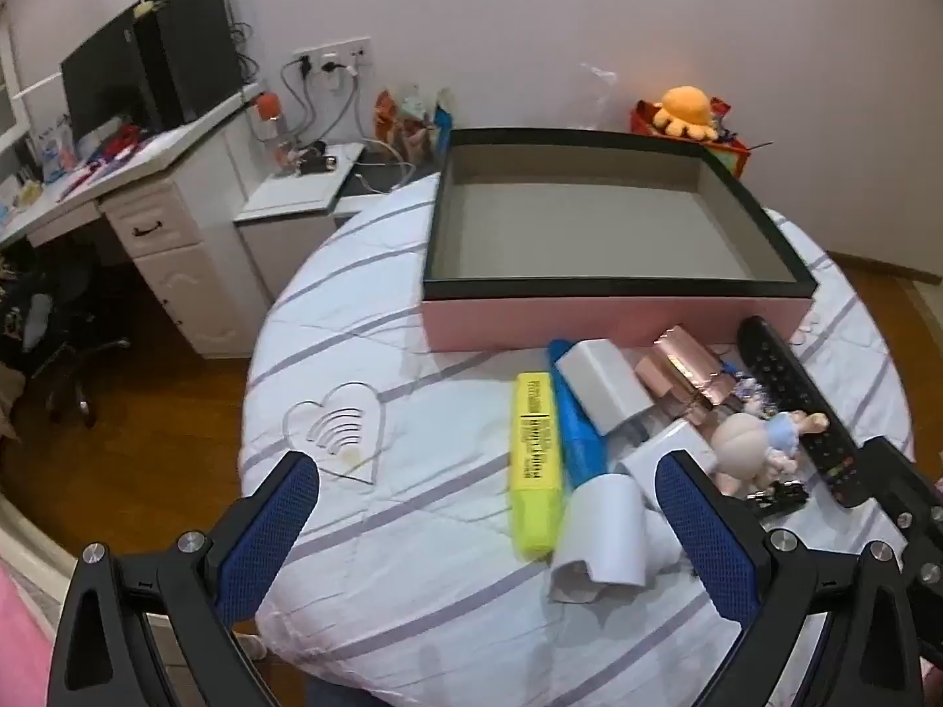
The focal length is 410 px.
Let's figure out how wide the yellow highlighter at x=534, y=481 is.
0.026 m

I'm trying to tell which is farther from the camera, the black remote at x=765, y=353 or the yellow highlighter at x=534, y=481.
the black remote

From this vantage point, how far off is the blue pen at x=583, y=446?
0.205 m

